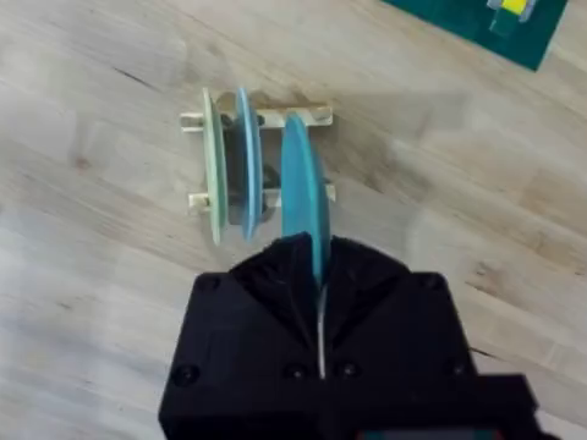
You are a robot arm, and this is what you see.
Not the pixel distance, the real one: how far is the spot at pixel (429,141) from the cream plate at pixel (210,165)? 8.4 inches
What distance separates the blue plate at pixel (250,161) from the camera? 11.1 inches
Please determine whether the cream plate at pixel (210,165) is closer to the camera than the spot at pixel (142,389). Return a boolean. True
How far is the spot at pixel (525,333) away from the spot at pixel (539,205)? 5.2 inches
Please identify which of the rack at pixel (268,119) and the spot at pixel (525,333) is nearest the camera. The rack at pixel (268,119)
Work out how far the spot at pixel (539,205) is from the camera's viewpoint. 16.5 inches
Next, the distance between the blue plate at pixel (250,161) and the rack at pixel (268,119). 4.1 inches
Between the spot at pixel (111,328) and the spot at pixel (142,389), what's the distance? 2.6 inches
